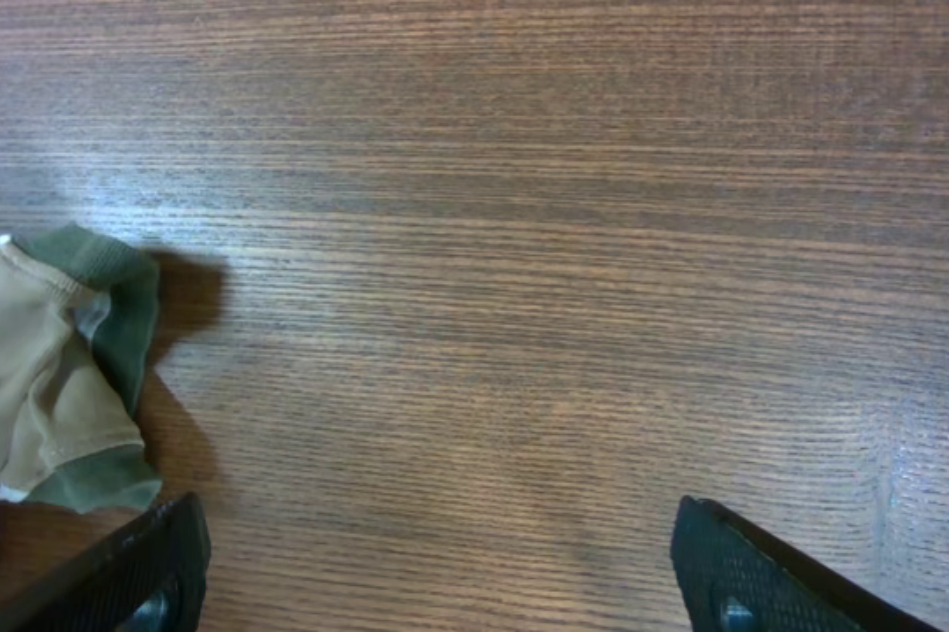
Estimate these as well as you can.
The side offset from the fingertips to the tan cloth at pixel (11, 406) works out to 5.2 inches to the left.
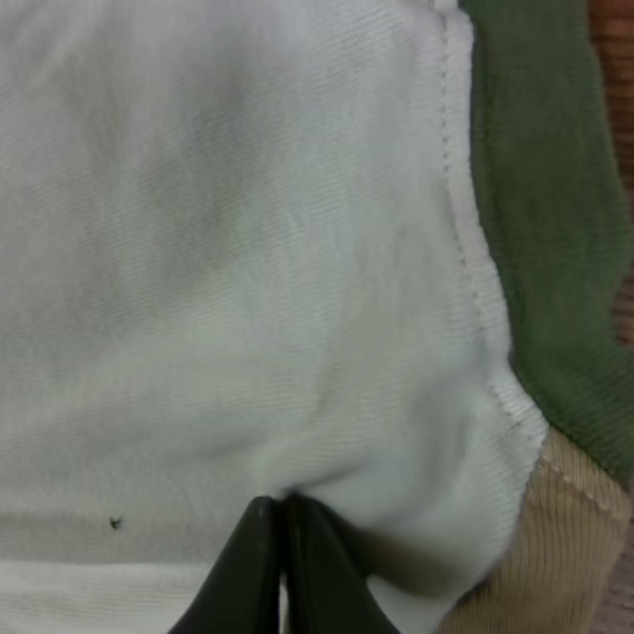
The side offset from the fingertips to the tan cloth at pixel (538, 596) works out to 1.5 inches to the right.
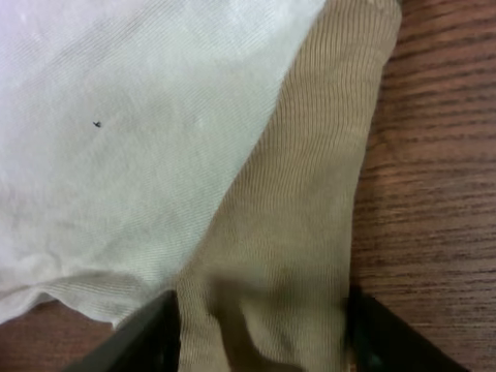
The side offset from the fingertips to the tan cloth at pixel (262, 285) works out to 0.1 inches to the left.
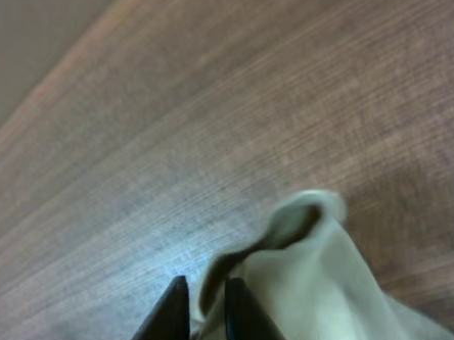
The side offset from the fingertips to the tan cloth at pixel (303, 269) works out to 1.3 inches to the right.
